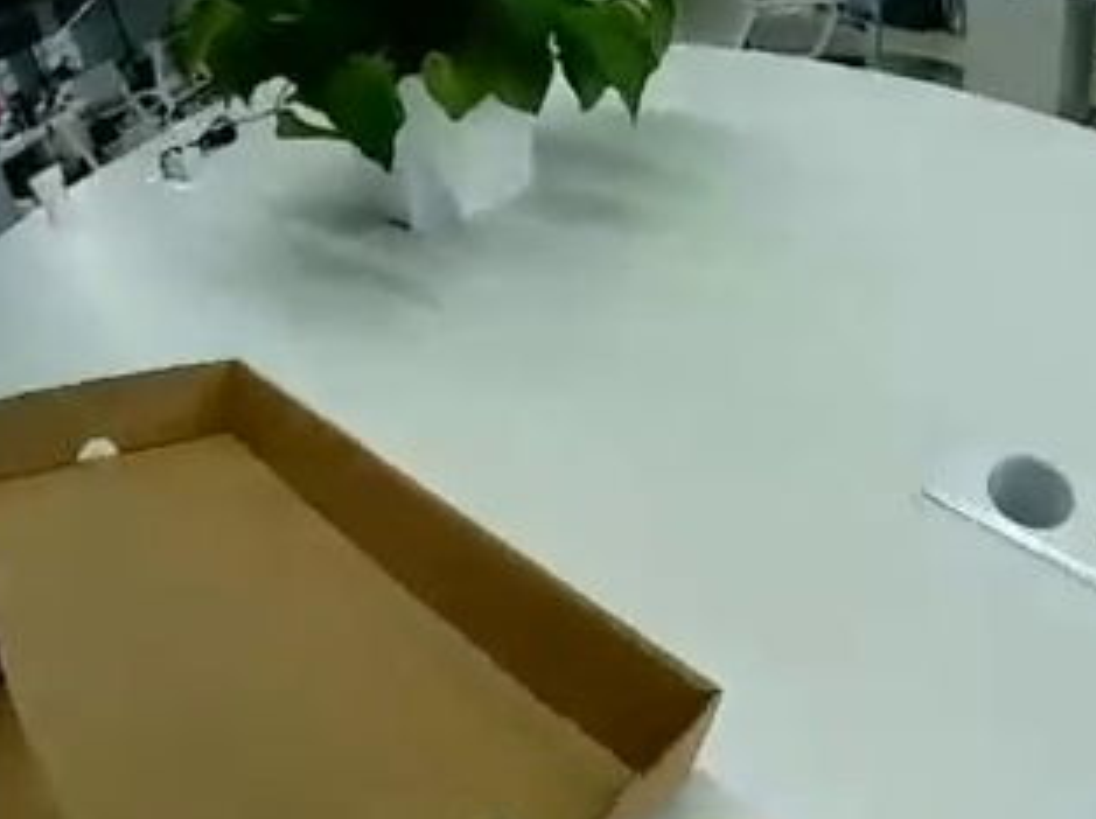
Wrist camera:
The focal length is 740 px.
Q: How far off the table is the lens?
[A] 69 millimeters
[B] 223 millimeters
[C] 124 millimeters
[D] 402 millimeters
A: B
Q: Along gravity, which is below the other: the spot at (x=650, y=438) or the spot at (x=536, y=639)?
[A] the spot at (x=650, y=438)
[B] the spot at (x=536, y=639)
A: A
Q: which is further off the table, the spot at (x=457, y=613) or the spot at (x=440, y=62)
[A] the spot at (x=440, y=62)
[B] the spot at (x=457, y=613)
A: A
